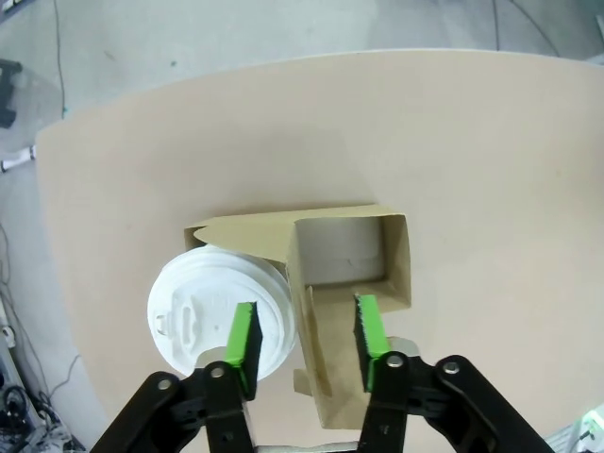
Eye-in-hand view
What's the z-distance of the surface at 254,206 from the camera?
Options: 7.5 cm | 34.9 cm | 16.1 cm
34.9 cm
what depth is the surface at 445,145 at
Options: 19.1 cm | 35.0 cm
35.0 cm
the camera and the surface at 64,59 less than 200 cm apart?
Options: No | Yes
Yes
Depth to the surface at 75,115, please.
Options: 114.2 cm | 17.7 cm | 61.4 cm | 33.0 cm
33.0 cm
How far is the surface at 30,215 from where the picture was taken?
Options: 203.8 cm | 44.3 cm | 73.7 cm | 122.5 cm
122.5 cm
